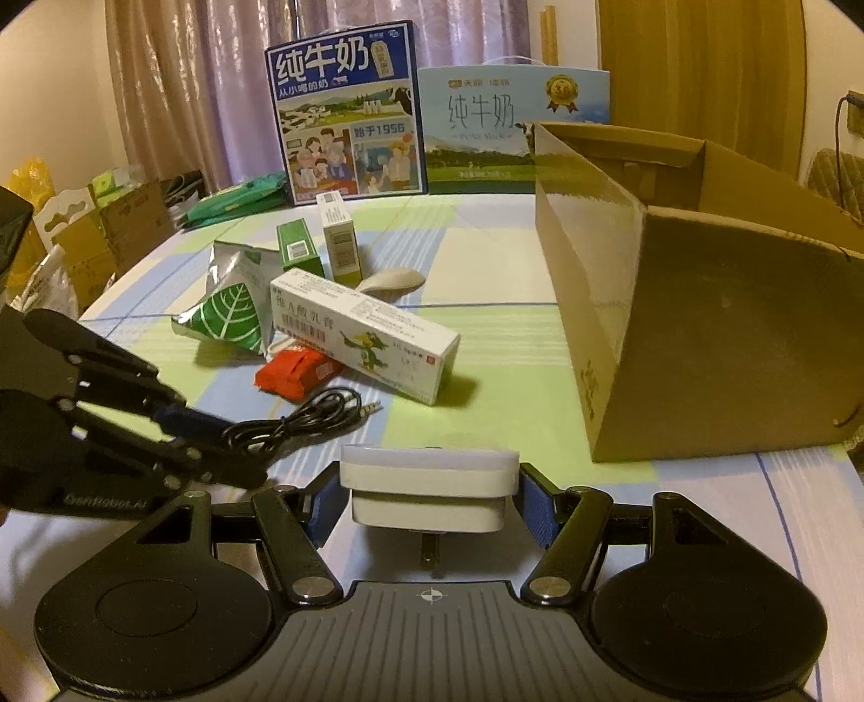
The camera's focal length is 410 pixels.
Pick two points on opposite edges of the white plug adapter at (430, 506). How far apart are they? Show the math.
Actual size ≈ 4.7 cm
Edge pixels: (350, 503), (504, 509)
Size in pixels = sqrt((504 - 350)^2 + (509 - 503)^2) = 154 px
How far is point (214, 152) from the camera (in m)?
1.291
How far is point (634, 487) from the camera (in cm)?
17.8
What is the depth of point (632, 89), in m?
0.509
